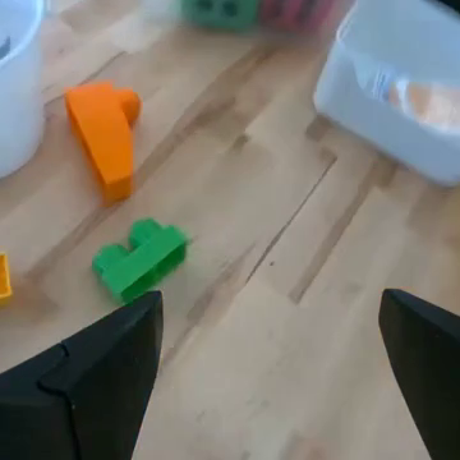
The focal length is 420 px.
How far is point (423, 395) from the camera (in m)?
0.087
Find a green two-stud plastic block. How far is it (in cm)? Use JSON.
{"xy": [130, 268], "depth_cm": 28.4}
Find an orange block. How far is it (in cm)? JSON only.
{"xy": [102, 106], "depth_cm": 33.4}
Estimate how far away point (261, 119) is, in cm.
40.9
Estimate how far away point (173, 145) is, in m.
0.373
